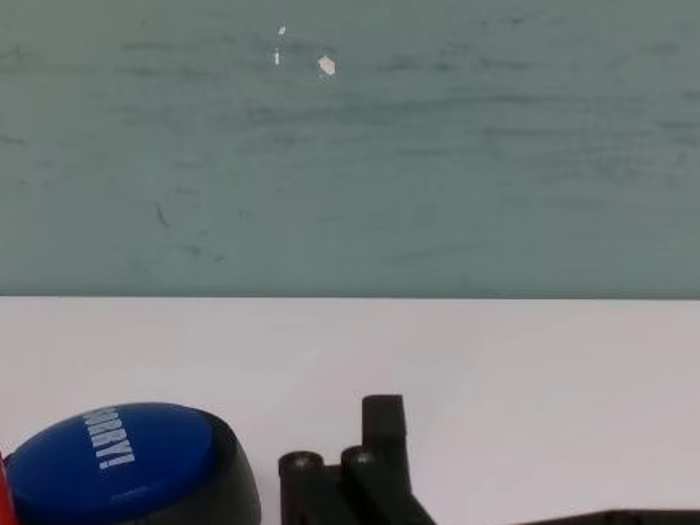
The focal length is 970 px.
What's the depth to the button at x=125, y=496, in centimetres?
28.0 cm.

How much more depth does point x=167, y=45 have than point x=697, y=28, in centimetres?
6.9 cm.

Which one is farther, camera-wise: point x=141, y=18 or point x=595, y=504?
Point x=141, y=18.

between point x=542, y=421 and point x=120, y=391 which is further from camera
Point x=120, y=391.

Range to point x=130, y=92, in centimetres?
51.8 cm.

